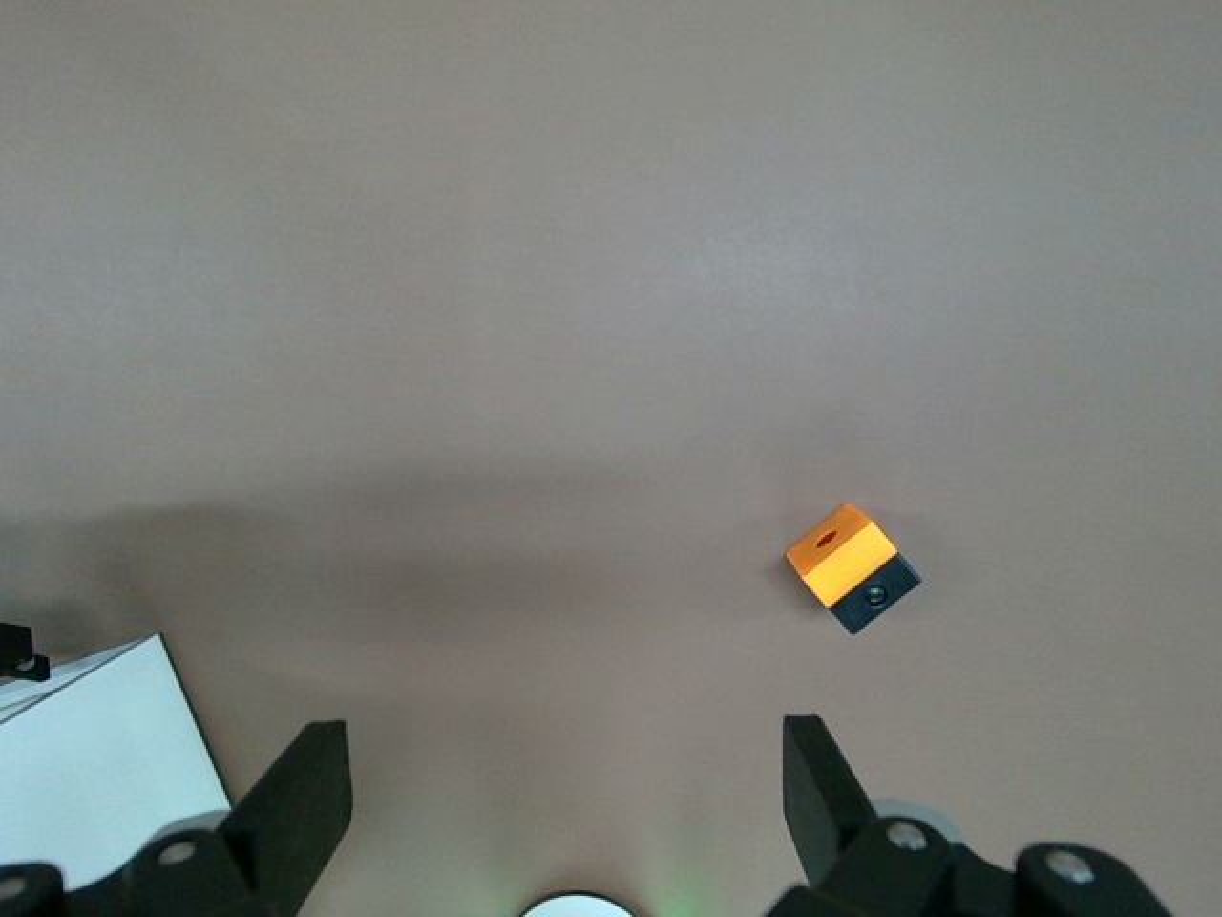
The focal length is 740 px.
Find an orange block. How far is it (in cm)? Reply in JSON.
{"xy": [846, 549], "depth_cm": 58.1}
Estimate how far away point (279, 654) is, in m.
0.69
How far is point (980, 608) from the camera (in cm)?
66.1
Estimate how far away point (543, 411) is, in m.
0.65
